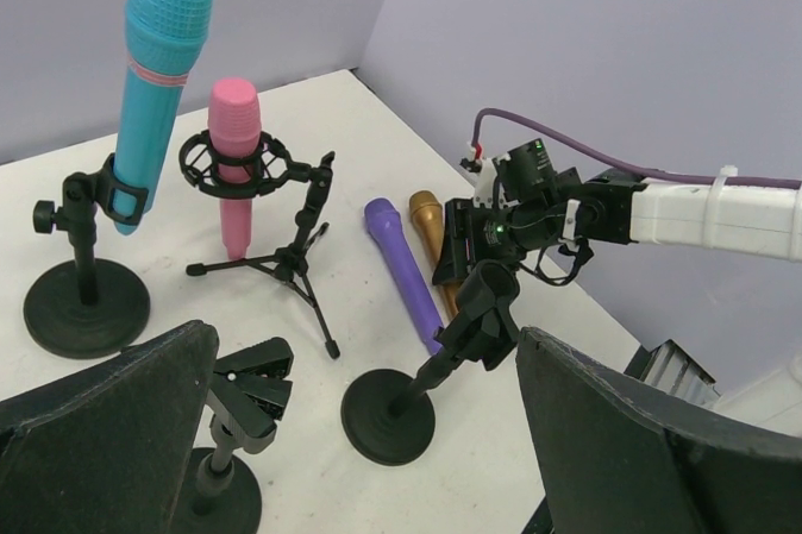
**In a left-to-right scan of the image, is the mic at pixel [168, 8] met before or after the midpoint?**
before

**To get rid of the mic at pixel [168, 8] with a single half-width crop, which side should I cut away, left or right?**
left

